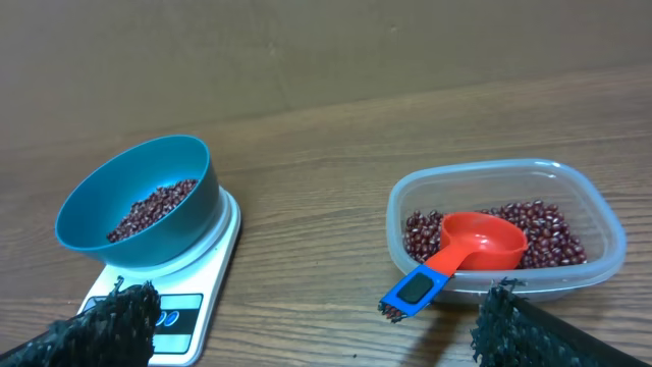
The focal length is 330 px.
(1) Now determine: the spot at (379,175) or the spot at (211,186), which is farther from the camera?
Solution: the spot at (379,175)
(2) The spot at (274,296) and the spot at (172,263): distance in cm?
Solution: 11.2 cm
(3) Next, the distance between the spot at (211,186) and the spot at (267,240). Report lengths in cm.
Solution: 9.2 cm
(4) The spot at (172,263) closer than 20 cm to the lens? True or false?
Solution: false
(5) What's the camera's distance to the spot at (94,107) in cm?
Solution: 66.2 cm
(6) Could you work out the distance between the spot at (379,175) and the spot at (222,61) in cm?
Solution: 33.7 cm
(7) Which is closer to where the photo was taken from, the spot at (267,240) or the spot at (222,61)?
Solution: the spot at (267,240)
